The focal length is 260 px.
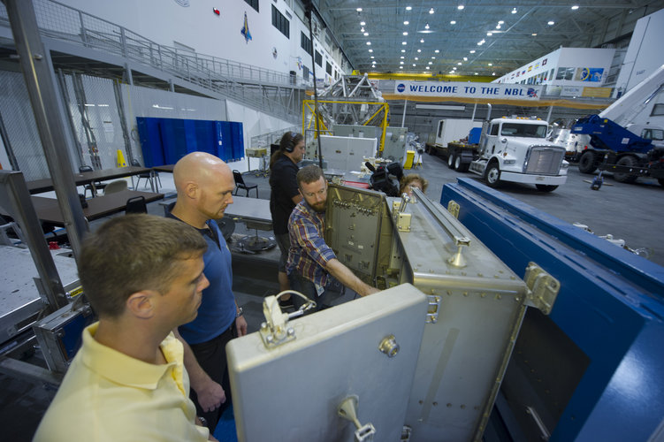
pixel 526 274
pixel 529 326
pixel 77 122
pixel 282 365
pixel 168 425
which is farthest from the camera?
pixel 77 122

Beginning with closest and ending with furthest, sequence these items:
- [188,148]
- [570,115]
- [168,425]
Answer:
[168,425]
[188,148]
[570,115]

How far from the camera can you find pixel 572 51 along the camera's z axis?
64.0 feet

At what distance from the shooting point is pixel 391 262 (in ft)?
6.91

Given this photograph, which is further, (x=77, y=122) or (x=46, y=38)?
(x=77, y=122)

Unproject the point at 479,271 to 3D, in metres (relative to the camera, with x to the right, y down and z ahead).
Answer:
(0.58, 0.20, 1.03)

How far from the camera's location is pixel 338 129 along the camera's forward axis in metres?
8.10

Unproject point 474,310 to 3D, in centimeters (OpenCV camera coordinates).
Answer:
(55, 35, 102)

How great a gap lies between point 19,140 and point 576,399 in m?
10.0

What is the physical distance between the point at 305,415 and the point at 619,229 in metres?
8.34

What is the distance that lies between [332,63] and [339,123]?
67.9 ft

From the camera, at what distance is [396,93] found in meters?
17.4

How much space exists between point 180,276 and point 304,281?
5.26ft

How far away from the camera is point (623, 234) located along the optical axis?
5.57 metres

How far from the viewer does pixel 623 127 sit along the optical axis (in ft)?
36.1

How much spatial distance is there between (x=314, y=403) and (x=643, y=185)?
17.2m

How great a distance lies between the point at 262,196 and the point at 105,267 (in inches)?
294

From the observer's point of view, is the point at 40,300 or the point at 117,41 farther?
the point at 117,41

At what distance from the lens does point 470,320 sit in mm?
1031

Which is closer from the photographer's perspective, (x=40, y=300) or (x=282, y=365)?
(x=282, y=365)

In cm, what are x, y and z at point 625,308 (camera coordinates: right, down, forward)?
(86, 26, 76)

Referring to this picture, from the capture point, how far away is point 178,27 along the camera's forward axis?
10.6m

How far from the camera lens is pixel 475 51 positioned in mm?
25375
